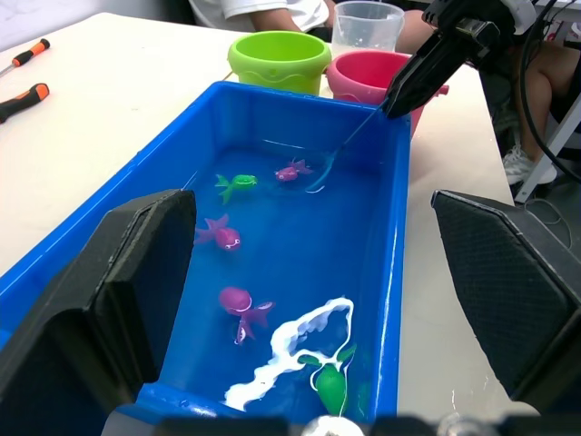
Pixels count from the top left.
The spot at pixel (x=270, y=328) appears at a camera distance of 22.1 cm.
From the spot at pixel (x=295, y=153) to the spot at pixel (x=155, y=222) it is 29.1 cm.
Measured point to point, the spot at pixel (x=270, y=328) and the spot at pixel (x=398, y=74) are 21.3 cm apart.
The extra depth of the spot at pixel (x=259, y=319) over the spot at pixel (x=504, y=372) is 15.5 cm.
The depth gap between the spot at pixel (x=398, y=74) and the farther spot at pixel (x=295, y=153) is 7.4 cm.
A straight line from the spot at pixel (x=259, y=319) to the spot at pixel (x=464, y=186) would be 26.0 cm long.
